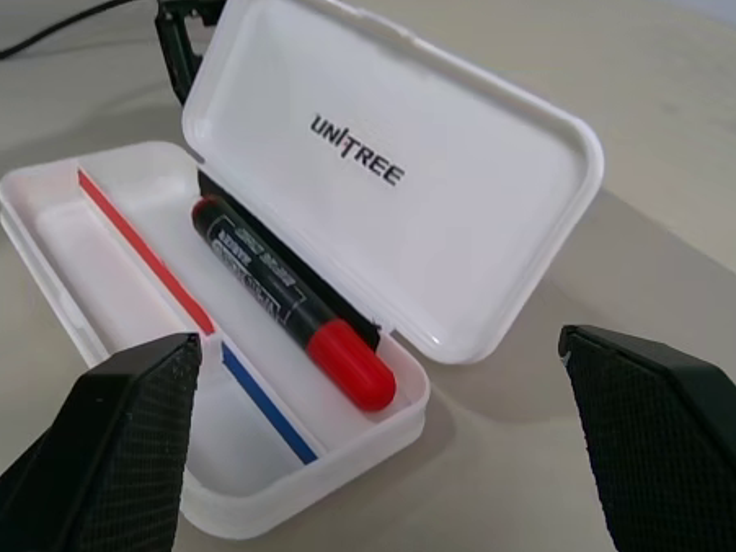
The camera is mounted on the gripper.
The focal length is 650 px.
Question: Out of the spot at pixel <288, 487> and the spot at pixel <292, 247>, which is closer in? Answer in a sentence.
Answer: I'd say the spot at pixel <288, 487>.

